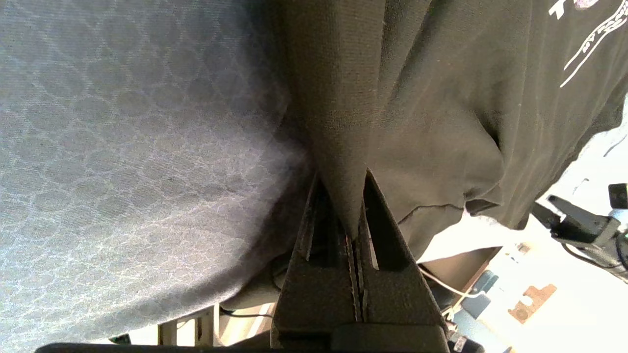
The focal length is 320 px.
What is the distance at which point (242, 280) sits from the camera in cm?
15.7

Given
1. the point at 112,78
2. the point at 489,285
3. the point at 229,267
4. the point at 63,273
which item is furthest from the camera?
the point at 489,285

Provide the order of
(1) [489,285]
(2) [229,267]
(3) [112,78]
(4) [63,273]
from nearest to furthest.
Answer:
(3) [112,78]
(4) [63,273]
(2) [229,267]
(1) [489,285]

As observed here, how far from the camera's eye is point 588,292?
1.23 meters

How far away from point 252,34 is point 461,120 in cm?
13.8

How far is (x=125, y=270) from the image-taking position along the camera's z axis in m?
0.11

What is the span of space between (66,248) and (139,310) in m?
0.05

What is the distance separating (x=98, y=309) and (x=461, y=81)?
0.608ft

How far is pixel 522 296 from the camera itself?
4.361ft

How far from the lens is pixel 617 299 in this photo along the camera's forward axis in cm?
118.9

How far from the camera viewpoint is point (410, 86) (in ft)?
0.42

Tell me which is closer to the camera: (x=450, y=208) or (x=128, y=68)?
(x=128, y=68)

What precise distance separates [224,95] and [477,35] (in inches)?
4.57

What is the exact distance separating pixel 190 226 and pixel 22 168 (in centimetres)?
5.1

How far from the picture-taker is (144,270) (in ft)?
0.38

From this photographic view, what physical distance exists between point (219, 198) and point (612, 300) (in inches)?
65.37

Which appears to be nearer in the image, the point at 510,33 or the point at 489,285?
the point at 510,33

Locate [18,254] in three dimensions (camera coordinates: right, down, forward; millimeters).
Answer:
(-78, 19, 86)

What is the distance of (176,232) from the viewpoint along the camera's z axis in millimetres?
112

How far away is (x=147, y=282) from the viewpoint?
0.401ft

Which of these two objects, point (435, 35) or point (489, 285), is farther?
point (489, 285)

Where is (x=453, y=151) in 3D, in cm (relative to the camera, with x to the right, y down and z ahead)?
(8.3, -1.8, 18.7)

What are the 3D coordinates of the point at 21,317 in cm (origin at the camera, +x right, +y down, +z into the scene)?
(-9.1, 4.3, 10.1)
